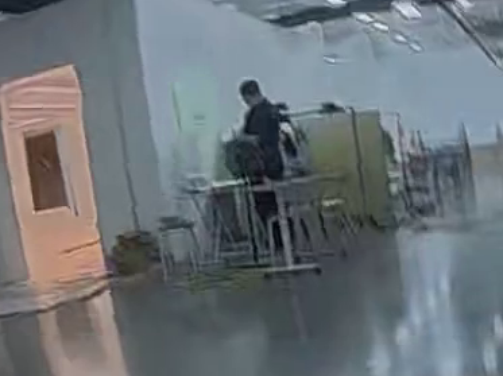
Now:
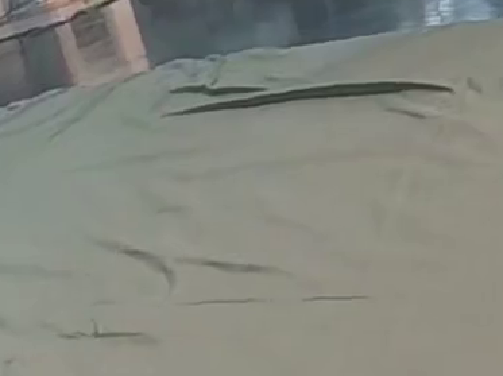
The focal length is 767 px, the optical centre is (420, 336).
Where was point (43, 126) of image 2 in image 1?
out of view
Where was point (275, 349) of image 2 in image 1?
out of view
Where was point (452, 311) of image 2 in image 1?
out of view
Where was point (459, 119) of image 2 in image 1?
out of view
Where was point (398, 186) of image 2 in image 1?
out of view
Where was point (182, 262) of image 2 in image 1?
out of view
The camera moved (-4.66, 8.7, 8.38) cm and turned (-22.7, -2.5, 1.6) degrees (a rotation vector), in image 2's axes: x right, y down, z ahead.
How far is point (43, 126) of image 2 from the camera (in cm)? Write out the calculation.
In image 1: out of view, so can't triangulate
Estimated depth ≈ 109.7 cm
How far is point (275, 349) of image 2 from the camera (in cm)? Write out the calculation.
In image 1: out of view, so can't triangulate
Estimated depth ≈ 49.0 cm
